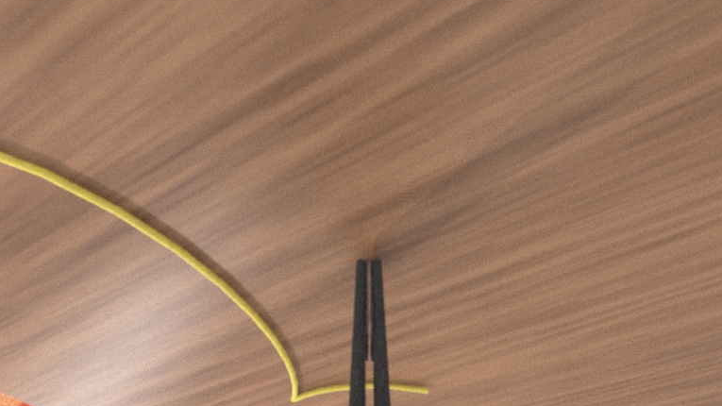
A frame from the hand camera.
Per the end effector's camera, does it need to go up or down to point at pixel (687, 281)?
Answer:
down
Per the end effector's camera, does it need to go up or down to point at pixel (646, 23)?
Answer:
up
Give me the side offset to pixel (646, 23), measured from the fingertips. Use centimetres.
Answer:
9.0 cm right
